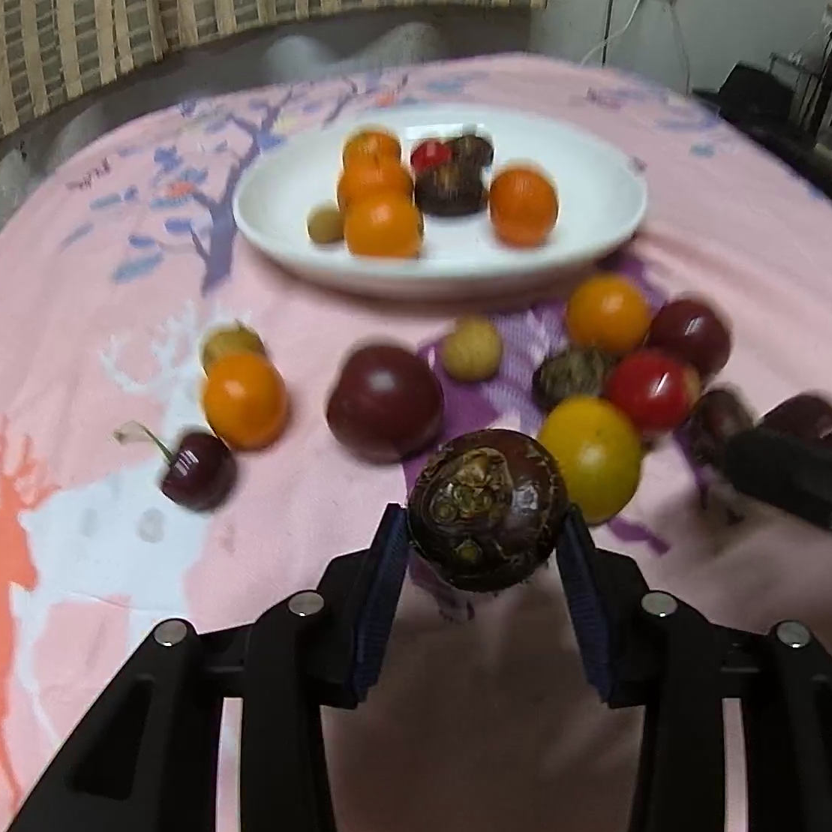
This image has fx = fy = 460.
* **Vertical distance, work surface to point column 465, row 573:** 4 cm
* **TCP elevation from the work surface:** 2 cm
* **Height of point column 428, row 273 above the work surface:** 3 cm
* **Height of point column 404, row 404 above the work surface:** 3 cm
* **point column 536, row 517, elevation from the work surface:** 5 cm
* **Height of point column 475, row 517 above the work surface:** 5 cm
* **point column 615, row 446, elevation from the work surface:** 3 cm
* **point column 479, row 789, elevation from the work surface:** 0 cm
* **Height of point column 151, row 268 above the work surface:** 0 cm
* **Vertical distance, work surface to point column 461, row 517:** 5 cm
